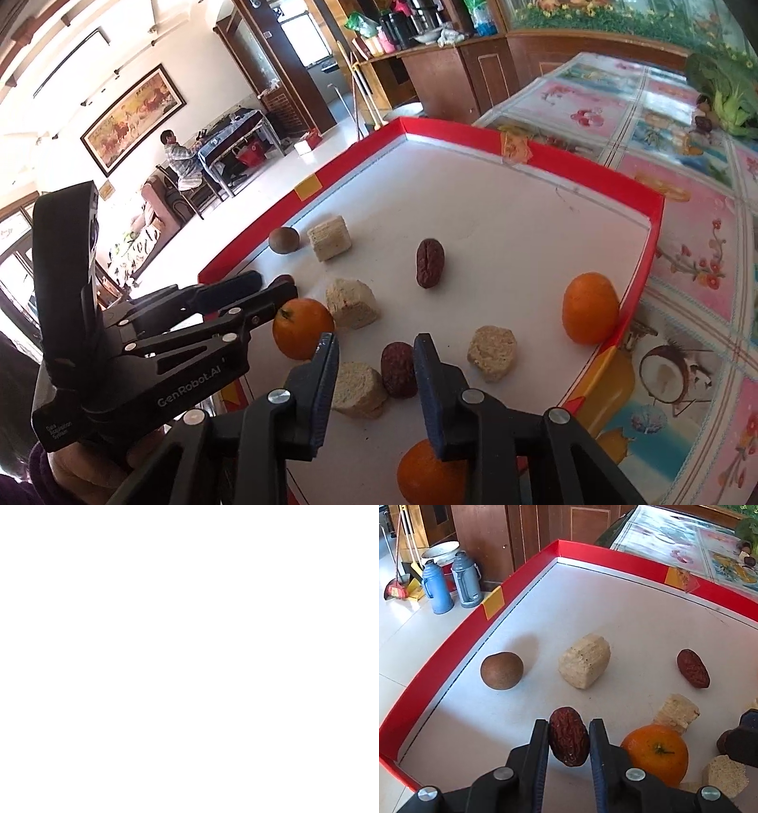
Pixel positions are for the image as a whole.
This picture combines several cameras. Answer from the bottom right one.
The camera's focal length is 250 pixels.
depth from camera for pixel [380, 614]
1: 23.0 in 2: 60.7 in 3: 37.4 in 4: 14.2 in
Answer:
2
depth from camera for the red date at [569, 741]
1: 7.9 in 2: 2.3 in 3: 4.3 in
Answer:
3
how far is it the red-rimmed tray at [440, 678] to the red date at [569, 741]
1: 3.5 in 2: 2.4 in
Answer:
1
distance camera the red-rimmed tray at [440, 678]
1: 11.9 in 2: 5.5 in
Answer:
2
